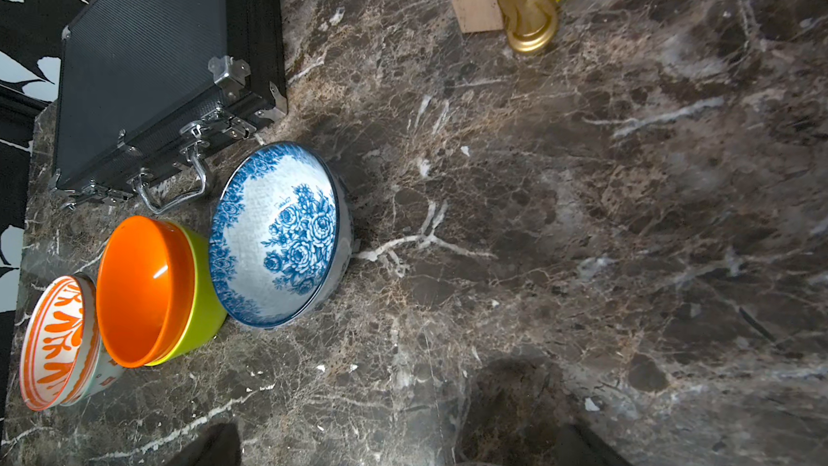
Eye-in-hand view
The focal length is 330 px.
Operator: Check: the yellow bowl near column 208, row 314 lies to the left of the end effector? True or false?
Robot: True
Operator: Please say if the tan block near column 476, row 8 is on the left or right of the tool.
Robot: Right
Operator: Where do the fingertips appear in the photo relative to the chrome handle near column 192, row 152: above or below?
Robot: Below
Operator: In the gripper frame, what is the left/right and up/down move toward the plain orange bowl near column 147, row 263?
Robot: Left by 21.6 cm / down by 4.8 cm
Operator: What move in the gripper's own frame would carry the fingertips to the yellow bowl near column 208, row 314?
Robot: Left by 15.0 cm / down by 7.2 cm / forward by 15.0 cm
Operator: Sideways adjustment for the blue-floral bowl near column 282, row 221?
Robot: Left by 9.2 cm
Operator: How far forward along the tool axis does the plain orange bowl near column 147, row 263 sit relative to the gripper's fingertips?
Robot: 18.5 cm
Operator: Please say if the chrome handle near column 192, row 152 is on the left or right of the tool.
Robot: Left
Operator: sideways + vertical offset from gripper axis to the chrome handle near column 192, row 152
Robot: Left by 19.8 cm / up by 2.6 cm
